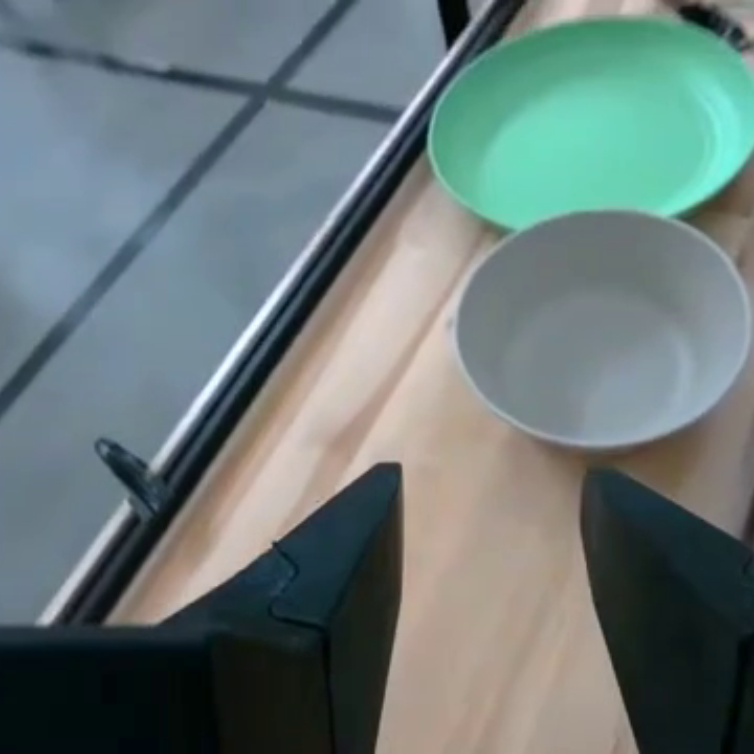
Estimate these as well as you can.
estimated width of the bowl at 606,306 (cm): 16.9
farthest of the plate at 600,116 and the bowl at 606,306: plate
